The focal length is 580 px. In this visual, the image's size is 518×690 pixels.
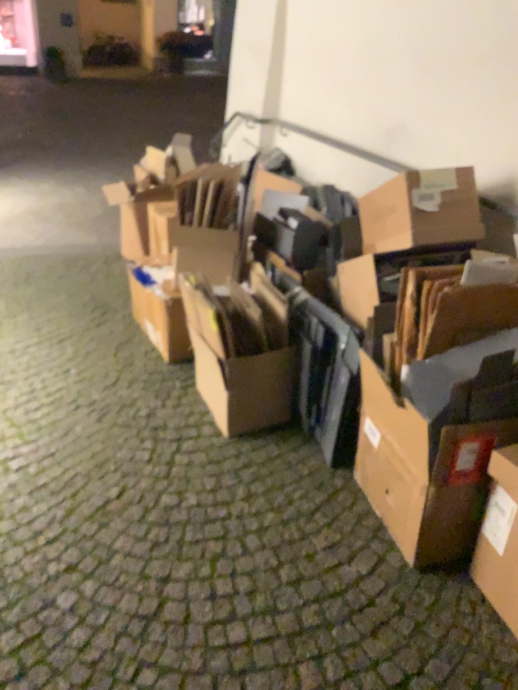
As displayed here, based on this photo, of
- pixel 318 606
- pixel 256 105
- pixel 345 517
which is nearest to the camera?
pixel 318 606

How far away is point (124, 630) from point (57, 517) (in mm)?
469

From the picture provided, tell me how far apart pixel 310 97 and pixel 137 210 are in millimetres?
1199

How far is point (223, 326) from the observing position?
201 cm

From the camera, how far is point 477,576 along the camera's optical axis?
158 centimetres

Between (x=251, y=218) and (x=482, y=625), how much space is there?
1.88 meters

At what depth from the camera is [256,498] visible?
191 centimetres

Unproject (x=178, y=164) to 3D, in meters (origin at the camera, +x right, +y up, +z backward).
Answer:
(-0.49, 1.07, -3.58)

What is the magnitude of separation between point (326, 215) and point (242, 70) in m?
1.97

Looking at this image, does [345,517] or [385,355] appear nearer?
[385,355]

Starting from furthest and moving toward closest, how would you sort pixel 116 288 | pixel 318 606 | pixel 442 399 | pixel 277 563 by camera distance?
pixel 116 288, pixel 277 563, pixel 318 606, pixel 442 399

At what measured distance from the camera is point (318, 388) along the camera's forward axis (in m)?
2.07

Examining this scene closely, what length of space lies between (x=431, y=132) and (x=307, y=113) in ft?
3.85

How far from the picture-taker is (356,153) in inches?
114

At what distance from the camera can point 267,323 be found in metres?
2.10

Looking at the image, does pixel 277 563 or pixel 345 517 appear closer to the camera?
pixel 277 563

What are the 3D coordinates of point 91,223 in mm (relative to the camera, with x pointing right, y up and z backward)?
(-1376, 943, -4805)

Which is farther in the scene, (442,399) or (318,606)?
(318,606)

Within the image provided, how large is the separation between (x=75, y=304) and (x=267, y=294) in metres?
1.48

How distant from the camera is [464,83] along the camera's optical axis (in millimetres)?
2100

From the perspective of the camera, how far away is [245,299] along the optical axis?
2100mm

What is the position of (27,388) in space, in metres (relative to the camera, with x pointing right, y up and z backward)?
(-0.97, -0.21, -2.43)

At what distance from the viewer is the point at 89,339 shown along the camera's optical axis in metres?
2.85
